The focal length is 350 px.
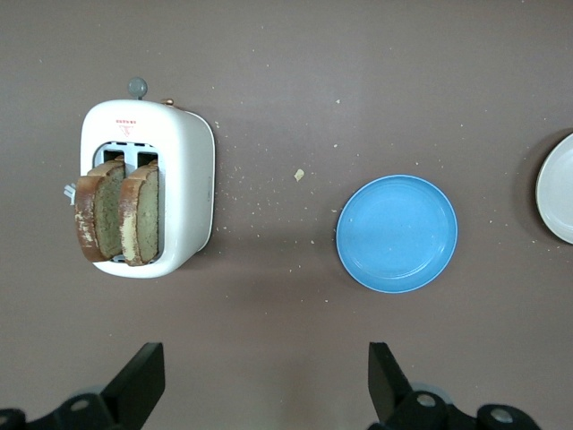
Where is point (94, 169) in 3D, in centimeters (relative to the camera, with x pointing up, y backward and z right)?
(5.5, -38.3, -21.7)

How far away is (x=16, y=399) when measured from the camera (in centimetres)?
66.0

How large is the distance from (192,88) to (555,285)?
700 millimetres

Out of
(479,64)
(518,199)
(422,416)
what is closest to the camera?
(422,416)

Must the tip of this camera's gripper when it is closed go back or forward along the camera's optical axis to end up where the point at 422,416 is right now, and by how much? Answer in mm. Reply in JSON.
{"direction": "back", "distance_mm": 68}

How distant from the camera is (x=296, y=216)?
0.586 metres

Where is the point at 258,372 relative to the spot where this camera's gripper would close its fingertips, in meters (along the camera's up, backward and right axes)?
(-0.221, -0.475, -0.047)

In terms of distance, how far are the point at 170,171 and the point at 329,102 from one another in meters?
0.278

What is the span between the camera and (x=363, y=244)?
58.6 centimetres

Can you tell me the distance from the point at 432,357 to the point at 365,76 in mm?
504

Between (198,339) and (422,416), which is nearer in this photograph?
(422,416)

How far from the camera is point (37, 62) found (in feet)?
1.801

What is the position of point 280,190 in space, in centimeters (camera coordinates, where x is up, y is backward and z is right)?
(4.7, -57.9, -1.5)

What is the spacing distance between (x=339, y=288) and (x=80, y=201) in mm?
420

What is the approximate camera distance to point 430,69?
540 millimetres

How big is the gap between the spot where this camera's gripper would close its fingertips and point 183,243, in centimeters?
31.0

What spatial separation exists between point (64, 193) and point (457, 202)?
654 mm

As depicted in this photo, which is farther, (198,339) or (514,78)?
(198,339)

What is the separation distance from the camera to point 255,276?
23.87 inches

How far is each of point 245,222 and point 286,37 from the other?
30.2 cm

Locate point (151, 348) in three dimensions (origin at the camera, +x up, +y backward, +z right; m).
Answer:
(-0.053, -0.141, -0.056)

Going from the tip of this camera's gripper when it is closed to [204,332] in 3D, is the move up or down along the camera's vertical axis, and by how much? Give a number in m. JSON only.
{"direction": "down", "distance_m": 0.144}

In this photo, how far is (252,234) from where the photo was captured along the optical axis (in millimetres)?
593

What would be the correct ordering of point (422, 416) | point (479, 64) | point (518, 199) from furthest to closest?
point (518, 199) > point (479, 64) > point (422, 416)

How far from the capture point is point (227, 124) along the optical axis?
22.08 inches

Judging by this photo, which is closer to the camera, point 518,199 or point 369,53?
point 369,53

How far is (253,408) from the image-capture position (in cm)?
65.3
